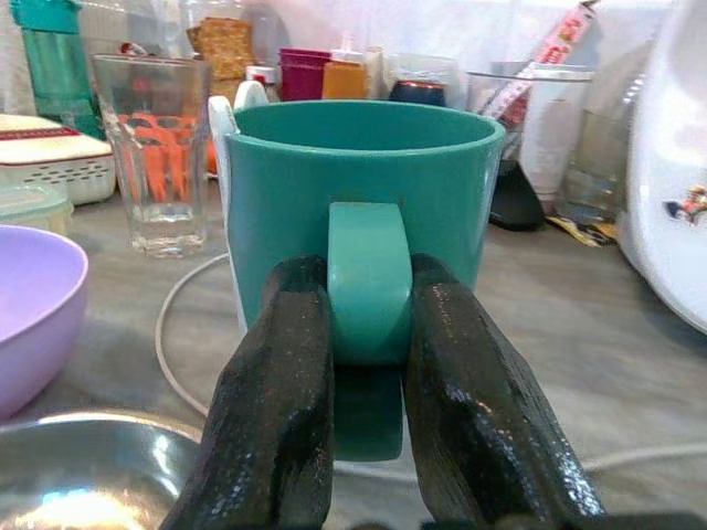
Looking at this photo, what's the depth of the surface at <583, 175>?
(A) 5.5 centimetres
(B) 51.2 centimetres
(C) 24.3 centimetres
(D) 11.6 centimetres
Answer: (B)
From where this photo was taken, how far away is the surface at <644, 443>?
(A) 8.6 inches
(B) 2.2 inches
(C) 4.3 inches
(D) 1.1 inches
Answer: (A)
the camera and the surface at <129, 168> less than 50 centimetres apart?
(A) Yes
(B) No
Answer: (A)
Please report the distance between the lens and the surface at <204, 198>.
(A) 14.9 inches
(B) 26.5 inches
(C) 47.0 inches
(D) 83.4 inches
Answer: (A)
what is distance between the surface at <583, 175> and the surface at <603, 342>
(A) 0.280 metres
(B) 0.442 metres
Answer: (A)
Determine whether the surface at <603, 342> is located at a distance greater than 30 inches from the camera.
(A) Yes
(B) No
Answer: (B)
